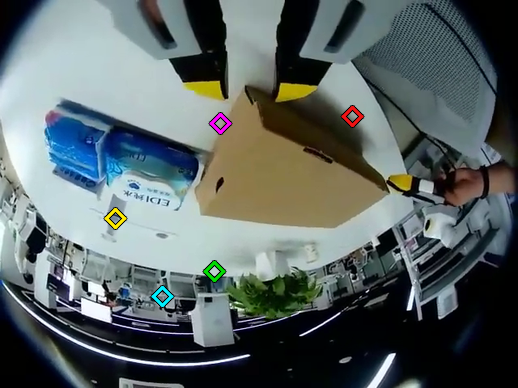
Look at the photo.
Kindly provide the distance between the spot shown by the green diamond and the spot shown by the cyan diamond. The vector from the spot shown by the green diamond to the spot shown by the cyan diamond has a length of 220.1 cm.
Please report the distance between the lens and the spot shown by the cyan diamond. The scene depth at the spot shown by the cyan diamond is 205.8 cm.
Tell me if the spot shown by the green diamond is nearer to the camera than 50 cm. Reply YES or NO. NO
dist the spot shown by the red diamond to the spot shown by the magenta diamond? The distance separating the spot shown by the red diamond and the spot shown by the magenta diamond is roughly 21.3 cm.
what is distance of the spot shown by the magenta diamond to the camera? The distance from the camera to the spot shown by the magenta diamond comes out to 21.9 cm.
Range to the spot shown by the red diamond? Along the camera's viewing axis, the spot shown by the red diamond is 23.5 cm out.
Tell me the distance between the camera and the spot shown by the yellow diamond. The camera sees the spot shown by the yellow diamond at a depth of 21.1 cm.
